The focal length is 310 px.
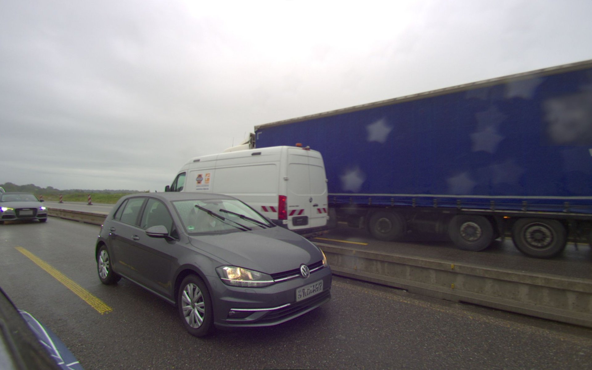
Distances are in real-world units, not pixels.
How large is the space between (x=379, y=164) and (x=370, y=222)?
48.8 inches

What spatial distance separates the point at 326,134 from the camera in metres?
10.2

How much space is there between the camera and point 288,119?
37.2ft

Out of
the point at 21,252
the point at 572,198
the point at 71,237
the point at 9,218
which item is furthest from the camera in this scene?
the point at 9,218

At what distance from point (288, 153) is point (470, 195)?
14.8 feet

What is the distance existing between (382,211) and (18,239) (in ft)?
35.5

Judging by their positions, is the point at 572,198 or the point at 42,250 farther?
the point at 42,250

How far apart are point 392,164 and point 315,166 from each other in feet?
10.0

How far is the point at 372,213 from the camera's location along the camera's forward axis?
21.8ft

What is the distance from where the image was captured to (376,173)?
6956 mm

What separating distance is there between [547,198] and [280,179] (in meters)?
5.74

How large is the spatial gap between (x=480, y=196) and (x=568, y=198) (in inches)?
61.1

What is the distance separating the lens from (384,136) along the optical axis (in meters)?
8.87

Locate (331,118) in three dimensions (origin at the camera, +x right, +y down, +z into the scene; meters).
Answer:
(1.30, -2.08, 10.08)

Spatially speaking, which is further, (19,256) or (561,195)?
(19,256)

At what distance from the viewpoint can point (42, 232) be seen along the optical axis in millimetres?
11183

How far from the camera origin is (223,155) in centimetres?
909

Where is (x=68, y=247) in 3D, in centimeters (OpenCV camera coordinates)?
(-585, 162, 807)

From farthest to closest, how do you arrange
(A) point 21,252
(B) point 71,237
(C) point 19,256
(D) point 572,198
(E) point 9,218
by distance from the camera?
(E) point 9,218 > (B) point 71,237 > (A) point 21,252 > (C) point 19,256 > (D) point 572,198

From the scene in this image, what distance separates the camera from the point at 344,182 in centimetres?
623

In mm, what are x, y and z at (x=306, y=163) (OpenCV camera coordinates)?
(333, -446, 6935)

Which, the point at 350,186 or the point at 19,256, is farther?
the point at 19,256

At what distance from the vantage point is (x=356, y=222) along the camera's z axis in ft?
20.5
